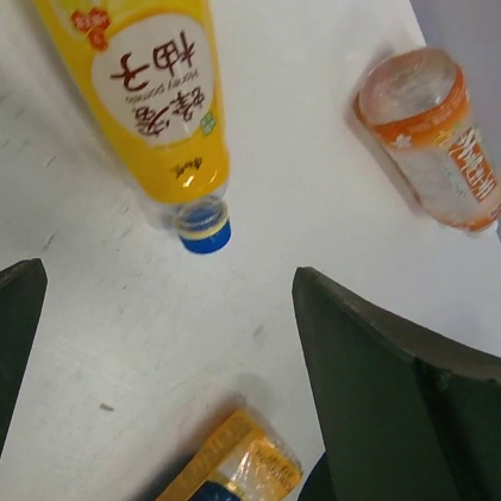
The blue cap at (x=201, y=224) is the target. Which way does the bottle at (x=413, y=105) have to move in the image to reach it, right or left?
(A) left
(B) right
A
After the gripper moves 9 centimetres in its pointing direction, are the fingertips short of the point level with the bottle?
(A) Yes
(B) No
A
To get to the bottle, does the blue cap at (x=201, y=224) need to travel up or down in the frame?
(A) up
(B) down
A
